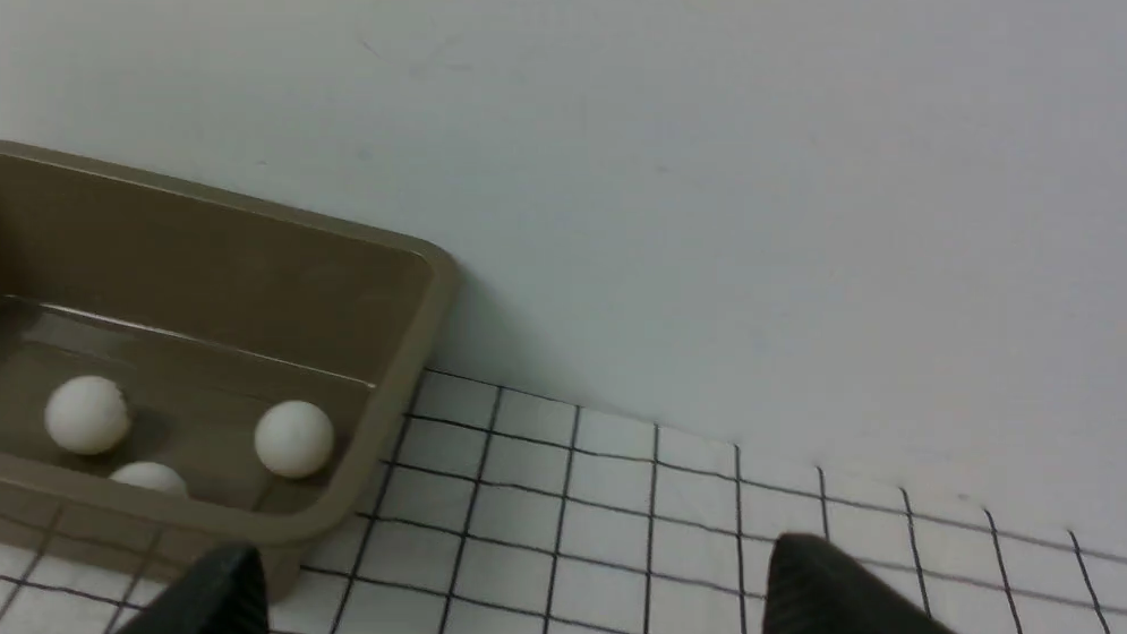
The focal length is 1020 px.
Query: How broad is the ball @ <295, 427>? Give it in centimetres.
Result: 3.9
